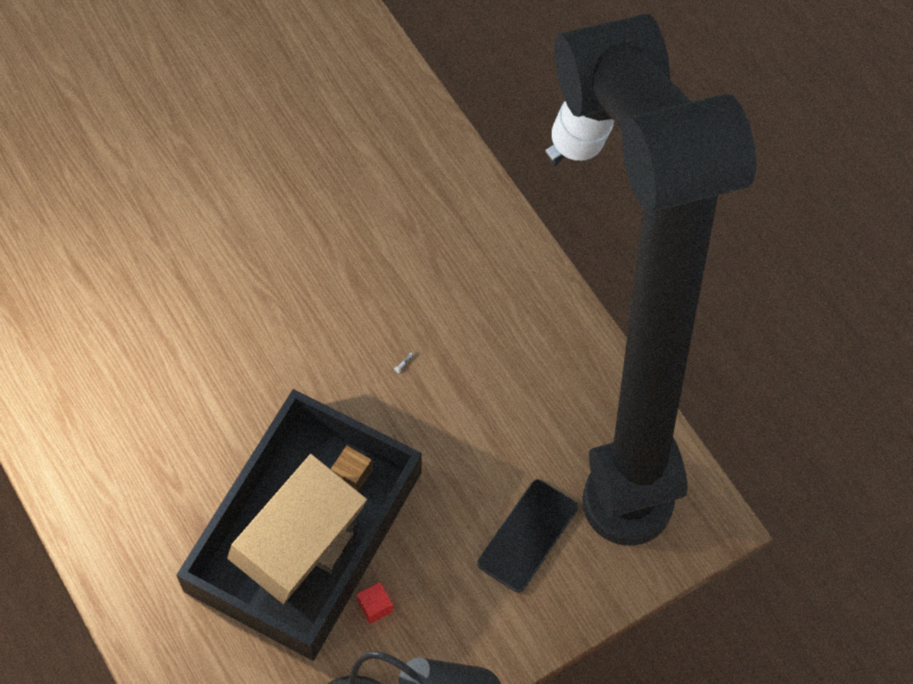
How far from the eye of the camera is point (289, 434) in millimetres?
2250

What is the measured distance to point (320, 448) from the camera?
224.4 cm

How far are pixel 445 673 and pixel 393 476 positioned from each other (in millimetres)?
567

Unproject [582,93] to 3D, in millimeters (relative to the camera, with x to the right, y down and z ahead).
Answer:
(137, -270, 1752)

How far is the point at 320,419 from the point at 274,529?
0.712ft

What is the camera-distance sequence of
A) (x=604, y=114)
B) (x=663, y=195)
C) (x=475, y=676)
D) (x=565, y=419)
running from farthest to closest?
(x=565, y=419), (x=604, y=114), (x=475, y=676), (x=663, y=195)

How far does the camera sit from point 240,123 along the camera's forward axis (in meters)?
2.48

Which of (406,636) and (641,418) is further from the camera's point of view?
(406,636)

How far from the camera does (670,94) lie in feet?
5.29

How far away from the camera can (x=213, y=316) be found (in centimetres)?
233.2

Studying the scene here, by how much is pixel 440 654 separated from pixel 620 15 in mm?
1884

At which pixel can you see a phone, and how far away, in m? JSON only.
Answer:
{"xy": [527, 535], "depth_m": 2.189}

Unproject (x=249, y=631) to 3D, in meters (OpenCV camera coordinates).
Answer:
(-0.274, 0.384, 2.131)

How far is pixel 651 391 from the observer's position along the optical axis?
187.8 cm

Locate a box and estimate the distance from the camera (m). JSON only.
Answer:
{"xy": [296, 528], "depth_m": 2.062}

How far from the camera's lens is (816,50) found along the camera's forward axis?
354.8 cm

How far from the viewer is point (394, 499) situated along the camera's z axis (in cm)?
213.7

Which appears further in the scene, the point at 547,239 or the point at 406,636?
the point at 547,239

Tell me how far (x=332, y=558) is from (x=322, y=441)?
182mm
